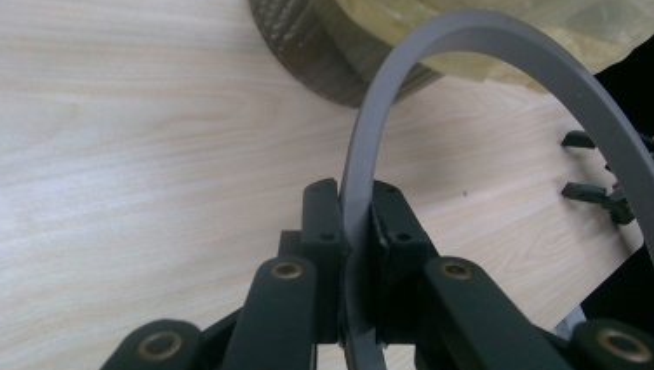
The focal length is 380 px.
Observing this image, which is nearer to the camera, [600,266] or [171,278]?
[171,278]

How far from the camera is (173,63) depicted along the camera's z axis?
0.754 ft

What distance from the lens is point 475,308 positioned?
0.201ft

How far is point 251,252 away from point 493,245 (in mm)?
246

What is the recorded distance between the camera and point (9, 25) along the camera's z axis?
0.185 m

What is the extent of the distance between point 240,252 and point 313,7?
0.511ft

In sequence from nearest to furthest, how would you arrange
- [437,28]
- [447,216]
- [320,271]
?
[320,271] < [437,28] < [447,216]

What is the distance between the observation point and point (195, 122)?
22.7 cm

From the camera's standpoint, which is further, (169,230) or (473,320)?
(169,230)

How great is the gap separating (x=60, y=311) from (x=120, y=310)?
0.025 metres

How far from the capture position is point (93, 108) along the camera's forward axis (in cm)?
19.6

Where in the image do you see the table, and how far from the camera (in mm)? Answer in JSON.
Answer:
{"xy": [120, 153], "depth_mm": 197}

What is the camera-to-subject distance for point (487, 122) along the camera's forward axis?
426 mm

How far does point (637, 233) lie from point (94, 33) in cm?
71.5

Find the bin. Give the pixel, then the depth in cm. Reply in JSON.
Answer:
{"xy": [319, 39], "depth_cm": 24.7}

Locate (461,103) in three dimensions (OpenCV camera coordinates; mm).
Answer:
(143, -87, 407)

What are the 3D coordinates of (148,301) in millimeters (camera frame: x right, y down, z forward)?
(-89, 58, 184)

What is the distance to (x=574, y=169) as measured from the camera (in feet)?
1.708

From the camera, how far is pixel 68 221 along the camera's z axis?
6.89 inches
